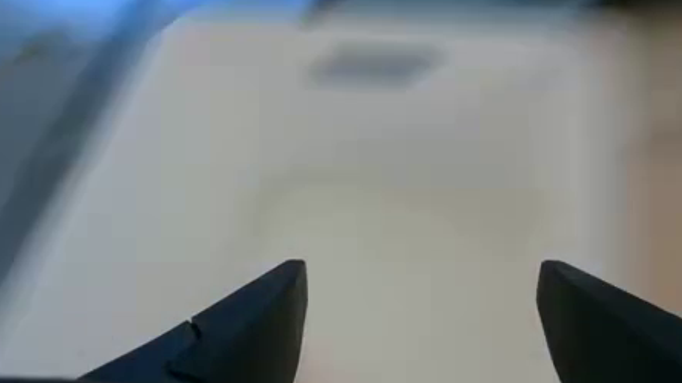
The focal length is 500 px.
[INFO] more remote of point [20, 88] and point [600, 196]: Point [20, 88].
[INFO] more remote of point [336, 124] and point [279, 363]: Point [336, 124].
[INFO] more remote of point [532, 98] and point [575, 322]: Point [532, 98].
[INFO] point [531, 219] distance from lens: 46.7 cm.
